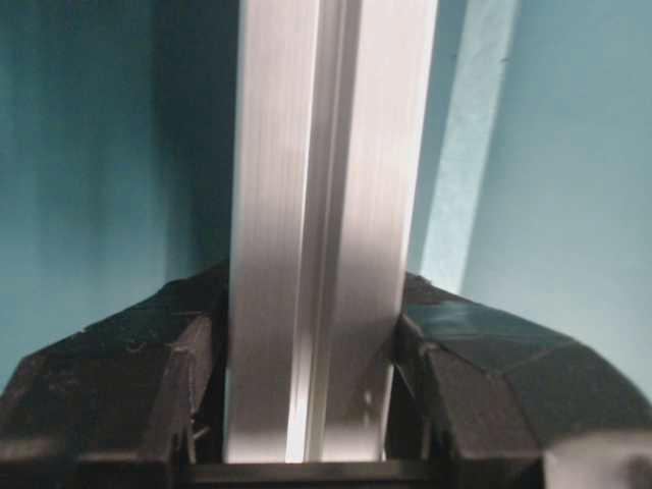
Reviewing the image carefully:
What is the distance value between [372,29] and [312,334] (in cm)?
5.4

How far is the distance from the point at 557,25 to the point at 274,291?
0.100 meters

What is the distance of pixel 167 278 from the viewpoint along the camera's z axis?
167 mm

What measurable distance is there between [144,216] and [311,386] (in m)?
0.069

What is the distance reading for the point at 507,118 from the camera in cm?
16.3

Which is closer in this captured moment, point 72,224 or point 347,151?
point 347,151

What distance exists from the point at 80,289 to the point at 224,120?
58 mm

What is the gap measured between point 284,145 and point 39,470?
0.202ft

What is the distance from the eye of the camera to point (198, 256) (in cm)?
16.6

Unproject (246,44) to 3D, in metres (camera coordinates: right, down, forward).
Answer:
(-0.011, -0.031, 0.102)

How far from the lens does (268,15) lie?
0.332 feet

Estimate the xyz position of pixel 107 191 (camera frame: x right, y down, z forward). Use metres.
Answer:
(-0.052, -0.012, 0.162)

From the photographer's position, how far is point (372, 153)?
4.22 inches

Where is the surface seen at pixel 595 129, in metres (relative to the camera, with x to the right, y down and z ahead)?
(0.071, -0.028, 0.163)

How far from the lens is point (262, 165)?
4.19 inches

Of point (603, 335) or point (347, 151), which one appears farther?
point (603, 335)

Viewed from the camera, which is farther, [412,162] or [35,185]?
[35,185]

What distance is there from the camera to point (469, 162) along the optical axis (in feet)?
0.545

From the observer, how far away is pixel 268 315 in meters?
0.112

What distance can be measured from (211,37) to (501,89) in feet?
0.236

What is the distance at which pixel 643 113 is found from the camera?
161 millimetres
